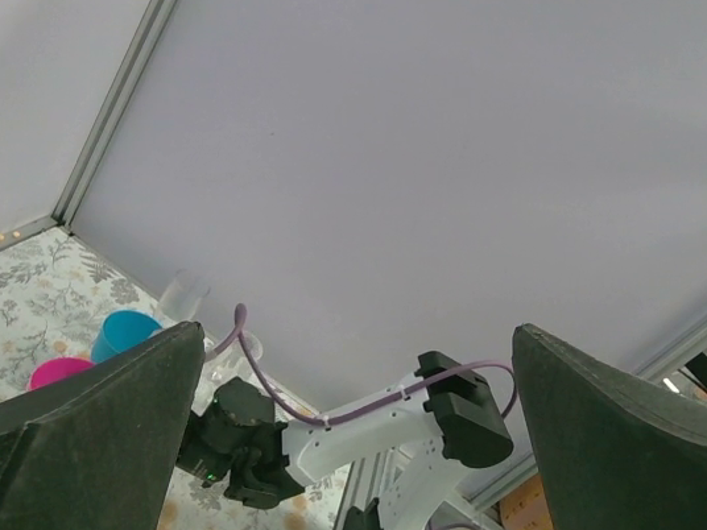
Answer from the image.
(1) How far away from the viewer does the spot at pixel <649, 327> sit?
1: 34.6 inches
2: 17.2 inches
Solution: 1: 34.6 inches
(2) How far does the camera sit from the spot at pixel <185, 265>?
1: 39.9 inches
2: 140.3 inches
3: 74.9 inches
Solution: 1: 39.9 inches
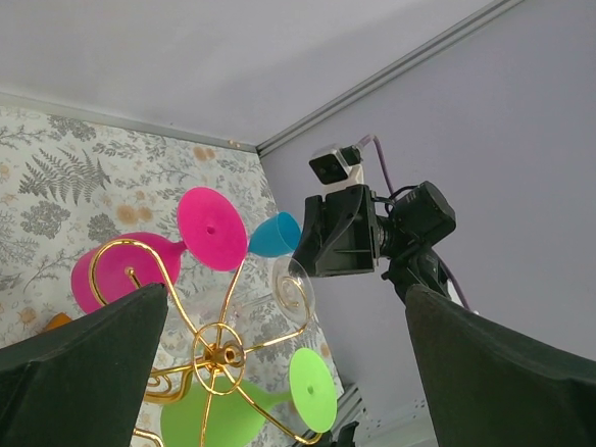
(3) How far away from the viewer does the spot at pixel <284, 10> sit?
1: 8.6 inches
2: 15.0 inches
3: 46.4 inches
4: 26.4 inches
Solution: 4: 26.4 inches
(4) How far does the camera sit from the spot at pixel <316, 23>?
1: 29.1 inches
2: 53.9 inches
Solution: 1: 29.1 inches
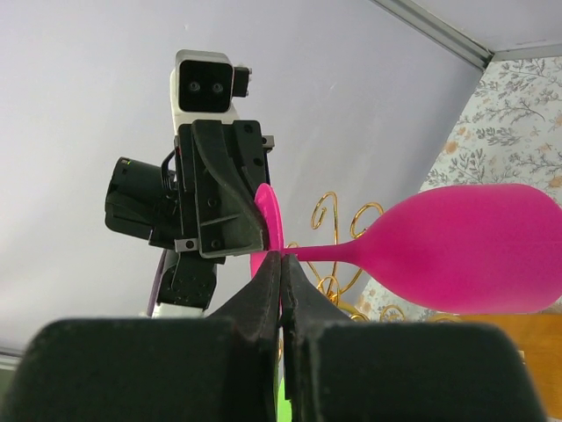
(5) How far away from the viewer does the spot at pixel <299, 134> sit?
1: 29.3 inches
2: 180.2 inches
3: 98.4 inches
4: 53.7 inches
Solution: 1: 29.3 inches
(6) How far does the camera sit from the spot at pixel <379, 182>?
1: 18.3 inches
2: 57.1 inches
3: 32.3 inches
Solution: 3: 32.3 inches
